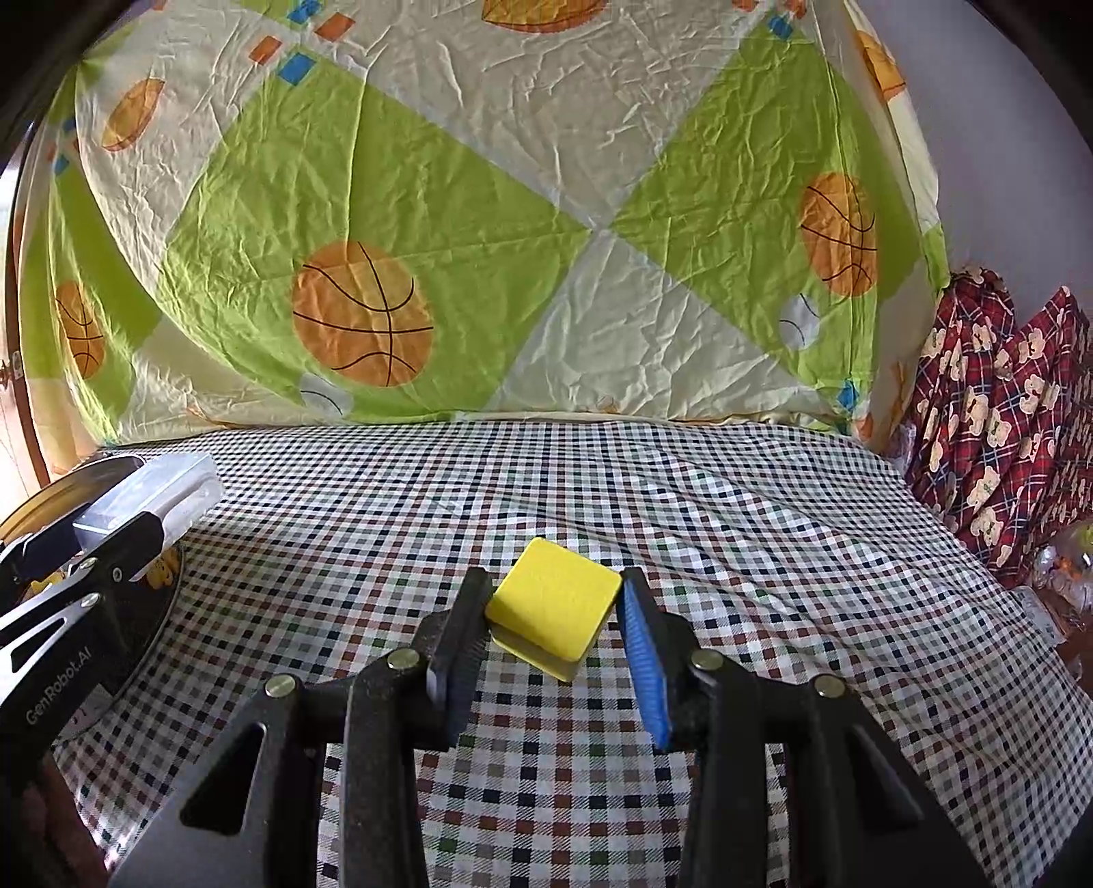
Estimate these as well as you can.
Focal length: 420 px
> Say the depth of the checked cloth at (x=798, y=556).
The z-distance from the camera to the checked cloth at (x=798, y=556) is 26.0 cm.
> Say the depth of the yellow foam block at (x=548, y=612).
The z-distance from the camera to the yellow foam block at (x=548, y=612) is 10.5 cm.
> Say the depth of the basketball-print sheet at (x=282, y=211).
The z-distance from the camera to the basketball-print sheet at (x=282, y=211) is 29.9 cm.
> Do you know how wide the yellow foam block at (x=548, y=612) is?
The span of the yellow foam block at (x=548, y=612) from edge to edge is 2.9 cm.
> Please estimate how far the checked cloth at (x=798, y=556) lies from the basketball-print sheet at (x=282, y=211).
From the checked cloth at (x=798, y=556) to the basketball-print sheet at (x=282, y=211) it is 55.6 cm.
